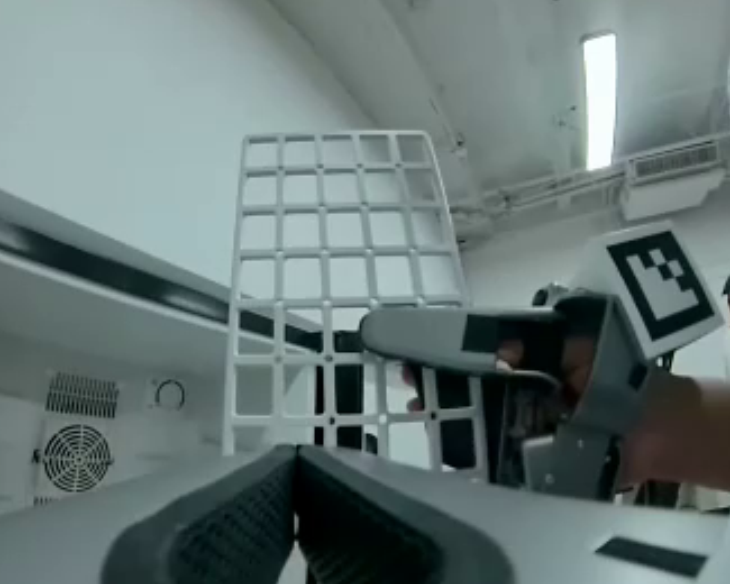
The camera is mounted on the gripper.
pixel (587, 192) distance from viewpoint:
3.39 meters
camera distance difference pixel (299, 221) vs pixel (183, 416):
0.94 meters
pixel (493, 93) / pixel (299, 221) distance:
2.13 meters
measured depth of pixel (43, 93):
0.51 meters
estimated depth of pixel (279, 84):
1.42 meters
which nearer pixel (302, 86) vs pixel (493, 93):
pixel (302, 86)
